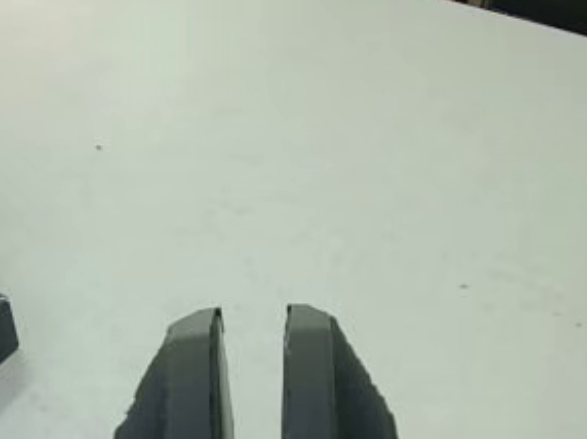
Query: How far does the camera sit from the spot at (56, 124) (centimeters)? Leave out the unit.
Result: 31.9
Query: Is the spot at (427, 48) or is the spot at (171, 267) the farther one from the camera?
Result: spot at (427, 48)
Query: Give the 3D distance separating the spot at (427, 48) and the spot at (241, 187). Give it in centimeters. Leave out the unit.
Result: 26.2
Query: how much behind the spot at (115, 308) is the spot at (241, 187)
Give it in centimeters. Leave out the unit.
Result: 8.1
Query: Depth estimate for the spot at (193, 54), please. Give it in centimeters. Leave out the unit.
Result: 42.2
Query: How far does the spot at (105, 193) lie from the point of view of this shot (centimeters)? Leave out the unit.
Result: 27.4
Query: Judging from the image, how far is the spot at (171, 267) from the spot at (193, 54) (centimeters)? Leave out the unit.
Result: 22.3
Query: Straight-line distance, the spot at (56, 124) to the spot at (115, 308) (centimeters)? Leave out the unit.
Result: 14.4
